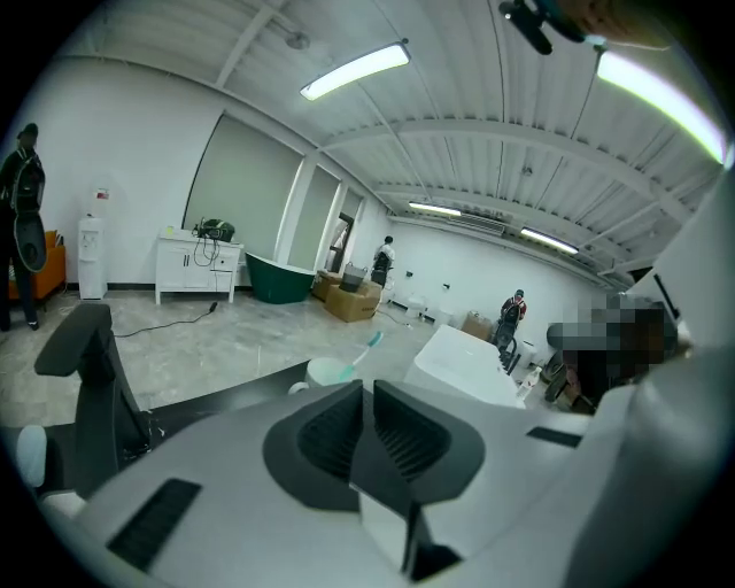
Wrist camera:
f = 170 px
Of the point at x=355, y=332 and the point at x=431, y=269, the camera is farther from the point at x=431, y=269.
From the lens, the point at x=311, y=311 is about 8.6 ft away.
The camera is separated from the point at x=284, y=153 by 7.3 ft.
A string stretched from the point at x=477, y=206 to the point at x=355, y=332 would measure 10.3 ft.
